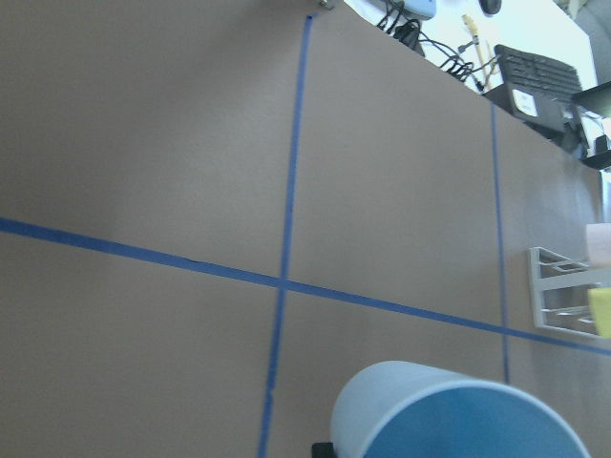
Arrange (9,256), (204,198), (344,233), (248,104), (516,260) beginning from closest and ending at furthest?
(9,256)
(204,198)
(248,104)
(344,233)
(516,260)

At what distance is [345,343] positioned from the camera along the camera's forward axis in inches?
18.67

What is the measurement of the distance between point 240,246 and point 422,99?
39.8cm

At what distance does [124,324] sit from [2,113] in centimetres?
18.6

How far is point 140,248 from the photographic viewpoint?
0.37 meters

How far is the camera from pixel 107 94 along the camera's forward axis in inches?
15.18

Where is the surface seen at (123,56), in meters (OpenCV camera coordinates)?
(-0.166, -0.159, 0.403)

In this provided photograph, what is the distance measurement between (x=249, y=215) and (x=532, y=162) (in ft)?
2.05

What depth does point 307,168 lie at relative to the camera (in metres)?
0.50

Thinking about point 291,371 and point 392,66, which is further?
point 392,66

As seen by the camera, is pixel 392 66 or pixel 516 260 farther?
pixel 516 260

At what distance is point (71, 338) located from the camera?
0.33 meters

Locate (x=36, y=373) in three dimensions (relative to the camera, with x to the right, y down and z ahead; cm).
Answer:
(-18.8, 9.9, 30.9)

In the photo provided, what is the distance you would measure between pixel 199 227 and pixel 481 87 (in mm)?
818

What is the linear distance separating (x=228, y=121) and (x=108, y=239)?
0.17 meters

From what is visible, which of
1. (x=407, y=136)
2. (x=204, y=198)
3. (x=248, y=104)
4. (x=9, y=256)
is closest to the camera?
(x=9, y=256)

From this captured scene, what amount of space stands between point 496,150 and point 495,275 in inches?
9.01

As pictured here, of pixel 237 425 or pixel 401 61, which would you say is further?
pixel 401 61

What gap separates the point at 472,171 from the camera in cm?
70.0

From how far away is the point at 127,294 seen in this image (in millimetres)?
356

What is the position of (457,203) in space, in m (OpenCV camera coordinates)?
(0.224, -0.041, 0.656)

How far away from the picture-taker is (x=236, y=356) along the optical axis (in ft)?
1.31

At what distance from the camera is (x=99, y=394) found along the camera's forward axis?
329 millimetres
